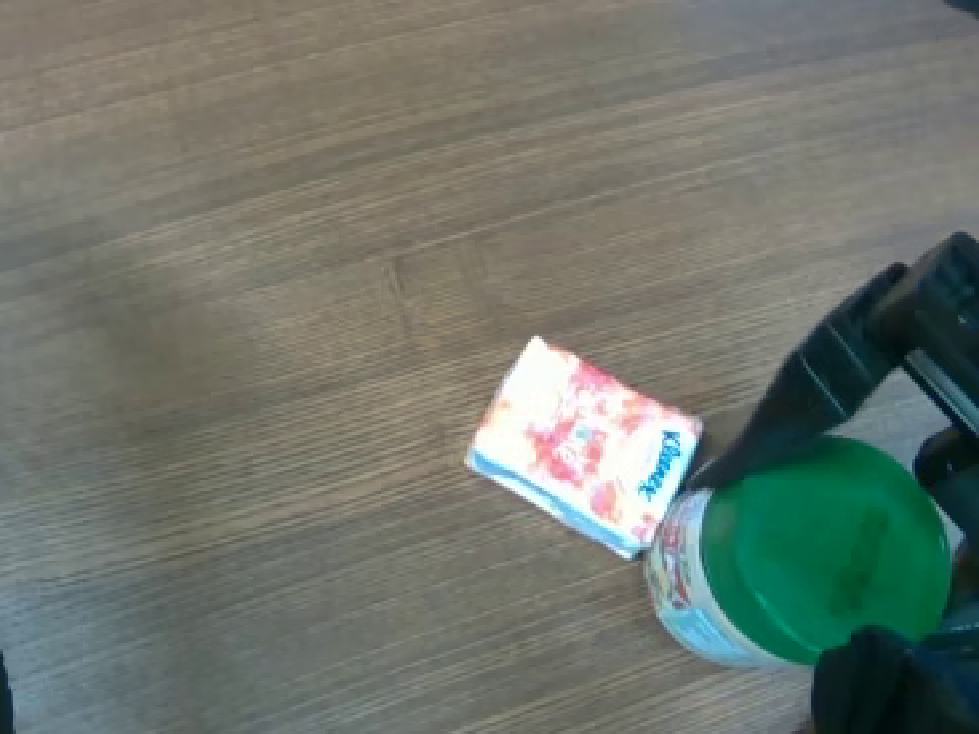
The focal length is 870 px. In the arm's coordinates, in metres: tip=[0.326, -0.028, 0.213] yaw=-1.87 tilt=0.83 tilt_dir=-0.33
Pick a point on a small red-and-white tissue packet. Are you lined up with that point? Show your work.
Small red-and-white tissue packet: pixel (580, 444)
Going straight down, the gripper lands at: (393, 694)
Error right in the image ≈ 0.066 m
Error up in the image ≈ 0.086 m
Image right, in the arm's axes = (cos(yaw), sin(yaw)) = (cos(-1.87), sin(-1.87)) = (-0.295, -0.956)
Image up, in the arm's axes = (-sin(yaw), cos(yaw)) = (0.956, -0.295)
Move = error right · image right + error up · image up = 0.066 · (-0.295, -0.956) + 0.086 · (0.956, -0.295) = (0.063, -0.088) m
Target = tip + move = (0.326, -0.028) + (0.063, -0.088) = (0.389, -0.116) m
Length of the move = √(0.063² + (-0.088)²) = 0.108 m
Lined up (within 0.02 m)? 0.108 ≥ 0.02, so no
